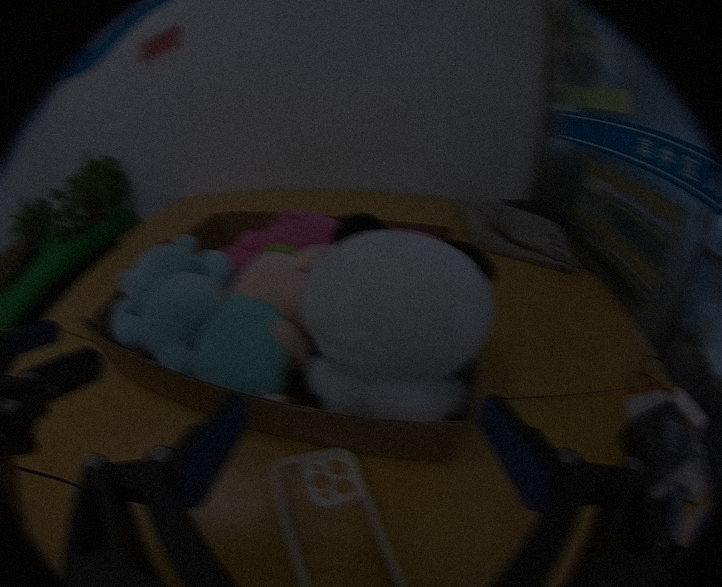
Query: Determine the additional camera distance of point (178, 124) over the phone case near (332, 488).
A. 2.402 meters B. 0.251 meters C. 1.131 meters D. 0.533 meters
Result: D
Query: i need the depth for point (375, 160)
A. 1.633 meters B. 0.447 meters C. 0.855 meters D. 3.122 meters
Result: C
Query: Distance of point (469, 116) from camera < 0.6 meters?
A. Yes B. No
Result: B
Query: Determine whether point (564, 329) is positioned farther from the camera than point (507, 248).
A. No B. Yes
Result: A
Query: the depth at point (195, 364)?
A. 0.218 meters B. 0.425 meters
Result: A
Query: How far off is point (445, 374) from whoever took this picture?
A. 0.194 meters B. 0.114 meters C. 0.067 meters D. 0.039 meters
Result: A
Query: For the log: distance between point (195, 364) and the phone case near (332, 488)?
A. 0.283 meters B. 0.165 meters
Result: B
